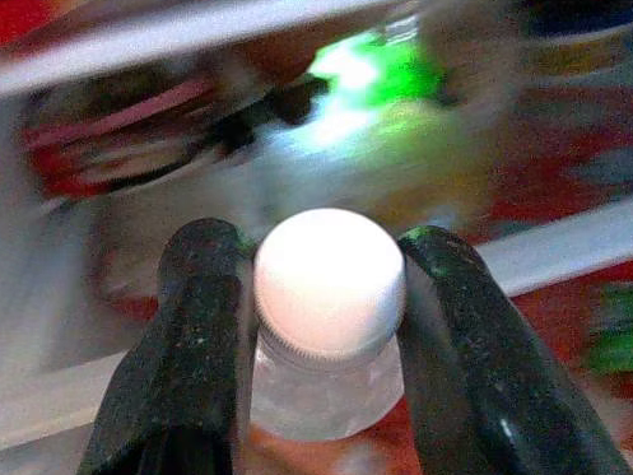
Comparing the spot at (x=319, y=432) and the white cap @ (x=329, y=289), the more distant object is the spot at (x=319, y=432).
